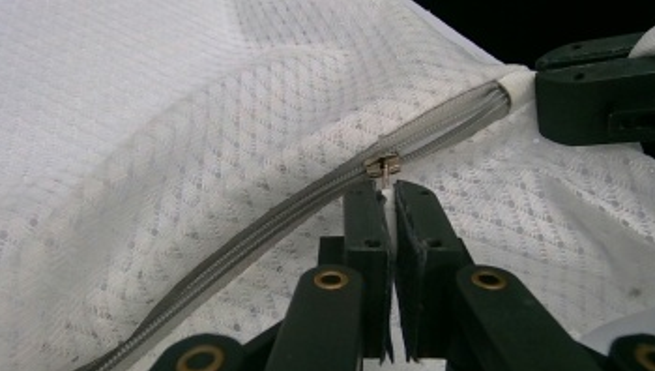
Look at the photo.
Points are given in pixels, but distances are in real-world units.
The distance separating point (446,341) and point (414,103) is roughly 2.8 inches.
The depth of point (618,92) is 5.8 inches.
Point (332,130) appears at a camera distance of 4.4 inches.
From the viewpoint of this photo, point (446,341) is 2.9 inches away.
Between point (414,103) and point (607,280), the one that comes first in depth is point (414,103).
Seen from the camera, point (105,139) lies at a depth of 5.9 inches.
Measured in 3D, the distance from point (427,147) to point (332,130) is 1.6 inches.
